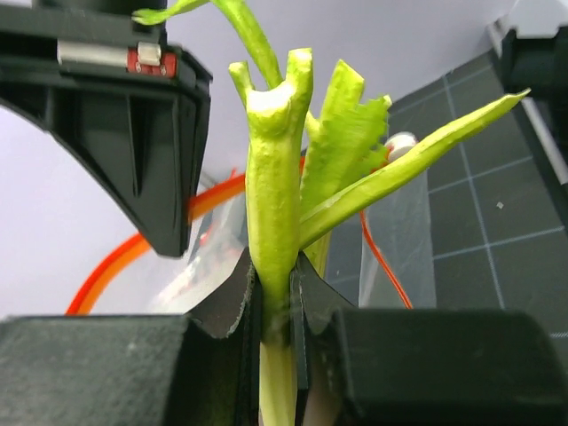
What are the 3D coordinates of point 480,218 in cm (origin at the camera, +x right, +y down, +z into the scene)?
(22.9, 0.5, 40.4)

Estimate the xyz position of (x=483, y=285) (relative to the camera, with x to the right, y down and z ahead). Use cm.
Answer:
(20.7, 7.3, 36.0)

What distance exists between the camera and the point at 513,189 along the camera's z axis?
39.7cm

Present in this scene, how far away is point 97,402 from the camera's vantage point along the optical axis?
29mm

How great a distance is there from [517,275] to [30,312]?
2.346 ft

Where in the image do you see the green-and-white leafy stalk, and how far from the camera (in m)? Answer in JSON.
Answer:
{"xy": [273, 177], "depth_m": 0.100}

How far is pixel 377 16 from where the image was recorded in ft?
1.96

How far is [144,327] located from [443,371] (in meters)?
0.03

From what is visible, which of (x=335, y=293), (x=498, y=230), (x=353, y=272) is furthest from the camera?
(x=353, y=272)

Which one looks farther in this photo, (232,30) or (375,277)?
(232,30)

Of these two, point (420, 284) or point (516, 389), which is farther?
point (420, 284)

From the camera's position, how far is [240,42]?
663 millimetres

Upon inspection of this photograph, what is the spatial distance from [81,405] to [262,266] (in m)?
0.09

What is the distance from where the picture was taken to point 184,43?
2.237 feet

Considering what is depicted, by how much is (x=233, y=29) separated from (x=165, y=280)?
55.1 centimetres

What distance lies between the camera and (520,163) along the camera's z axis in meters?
0.41

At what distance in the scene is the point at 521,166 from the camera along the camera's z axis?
40.7 cm

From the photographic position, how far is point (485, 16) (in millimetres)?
576
